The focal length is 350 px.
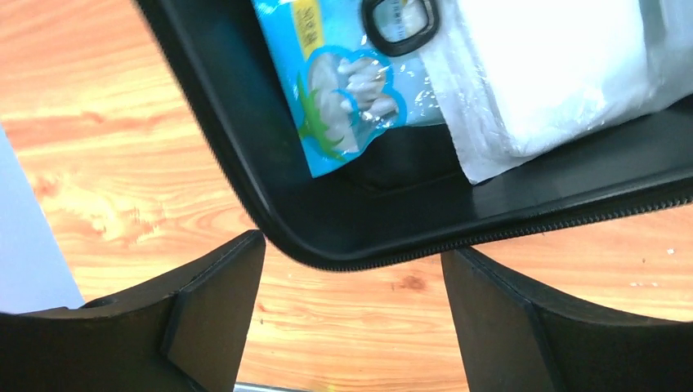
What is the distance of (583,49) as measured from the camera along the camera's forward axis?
13.6cm

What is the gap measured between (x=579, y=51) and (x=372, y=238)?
0.112 metres

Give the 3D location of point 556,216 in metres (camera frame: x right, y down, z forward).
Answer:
(0.068, 0.005, 0.117)

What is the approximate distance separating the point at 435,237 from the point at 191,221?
0.217 m

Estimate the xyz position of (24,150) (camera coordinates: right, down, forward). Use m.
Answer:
(-0.290, -0.043, 0.308)

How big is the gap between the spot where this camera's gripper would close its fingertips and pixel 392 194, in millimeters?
64

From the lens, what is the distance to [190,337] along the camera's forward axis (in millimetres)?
86

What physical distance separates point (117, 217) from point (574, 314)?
0.341 m

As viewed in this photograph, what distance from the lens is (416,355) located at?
262 mm

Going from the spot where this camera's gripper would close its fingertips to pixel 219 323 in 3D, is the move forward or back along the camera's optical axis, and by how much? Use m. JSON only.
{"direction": "back", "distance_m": 0.045}

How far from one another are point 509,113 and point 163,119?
231 mm

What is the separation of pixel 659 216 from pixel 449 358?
156 mm

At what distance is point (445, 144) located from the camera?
19.8 centimetres

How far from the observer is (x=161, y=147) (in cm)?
26.3

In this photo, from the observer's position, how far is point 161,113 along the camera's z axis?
9.95 inches

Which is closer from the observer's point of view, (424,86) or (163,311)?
(163,311)

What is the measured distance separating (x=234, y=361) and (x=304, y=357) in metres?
0.195

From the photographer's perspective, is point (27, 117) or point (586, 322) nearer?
point (586, 322)

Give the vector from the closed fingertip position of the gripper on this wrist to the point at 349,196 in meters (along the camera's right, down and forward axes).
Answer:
(-0.001, -0.020, 0.057)

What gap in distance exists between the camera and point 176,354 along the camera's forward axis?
80 millimetres

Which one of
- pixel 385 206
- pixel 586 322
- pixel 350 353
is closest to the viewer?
pixel 586 322

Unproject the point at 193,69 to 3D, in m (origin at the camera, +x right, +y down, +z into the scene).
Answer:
(-0.062, -0.051, 0.136)

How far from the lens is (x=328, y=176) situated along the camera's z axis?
200 mm

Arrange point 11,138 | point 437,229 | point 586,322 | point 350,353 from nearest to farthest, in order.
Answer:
point 586,322
point 437,229
point 350,353
point 11,138

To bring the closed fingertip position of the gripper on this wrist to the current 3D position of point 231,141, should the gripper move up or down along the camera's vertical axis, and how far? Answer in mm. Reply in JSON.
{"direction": "up", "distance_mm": 42}

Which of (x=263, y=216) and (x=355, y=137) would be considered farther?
(x=355, y=137)

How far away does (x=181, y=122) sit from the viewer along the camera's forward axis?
0.250 m
